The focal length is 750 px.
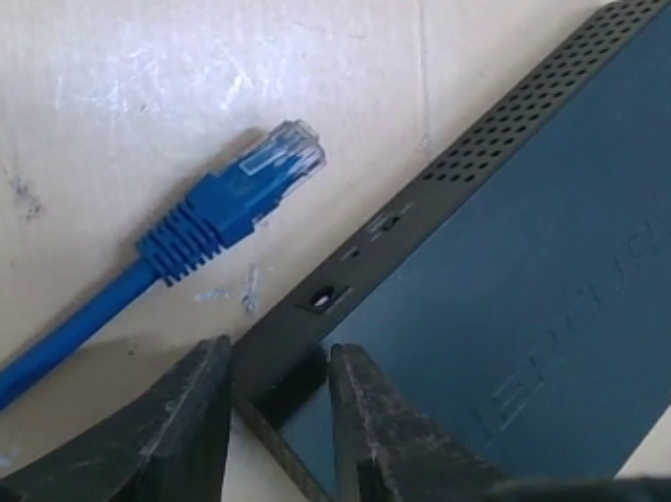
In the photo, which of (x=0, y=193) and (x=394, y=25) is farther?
(x=394, y=25)

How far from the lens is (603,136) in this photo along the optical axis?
0.627 ft

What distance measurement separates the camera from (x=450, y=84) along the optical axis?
193 mm

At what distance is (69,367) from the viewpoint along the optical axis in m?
0.148

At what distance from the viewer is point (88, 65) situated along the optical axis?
14.4cm

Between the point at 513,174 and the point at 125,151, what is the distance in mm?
87

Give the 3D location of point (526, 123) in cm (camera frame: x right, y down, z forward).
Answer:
(4.6, -3.1, 18.4)

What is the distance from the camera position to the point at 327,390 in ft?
0.501

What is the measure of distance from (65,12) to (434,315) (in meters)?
0.098

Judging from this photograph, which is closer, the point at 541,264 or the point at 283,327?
the point at 283,327

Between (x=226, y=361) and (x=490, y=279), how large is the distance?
0.067 m

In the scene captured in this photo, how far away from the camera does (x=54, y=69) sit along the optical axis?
0.463ft

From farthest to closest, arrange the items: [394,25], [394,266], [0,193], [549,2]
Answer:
[549,2]
[394,25]
[394,266]
[0,193]

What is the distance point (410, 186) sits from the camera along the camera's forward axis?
18.7 cm

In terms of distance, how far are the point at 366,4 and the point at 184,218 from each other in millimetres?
69

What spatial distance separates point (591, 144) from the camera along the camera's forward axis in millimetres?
189

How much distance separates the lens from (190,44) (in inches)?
6.10

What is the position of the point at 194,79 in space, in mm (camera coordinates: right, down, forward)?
(-30, -36, 156)

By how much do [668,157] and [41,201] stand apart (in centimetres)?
16.1

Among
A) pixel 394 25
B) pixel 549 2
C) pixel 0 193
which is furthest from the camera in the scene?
pixel 549 2

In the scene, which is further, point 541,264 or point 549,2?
point 549,2

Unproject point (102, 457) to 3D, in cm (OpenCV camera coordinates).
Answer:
(-2.7, 2.4, 8.6)

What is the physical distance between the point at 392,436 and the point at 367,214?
95mm
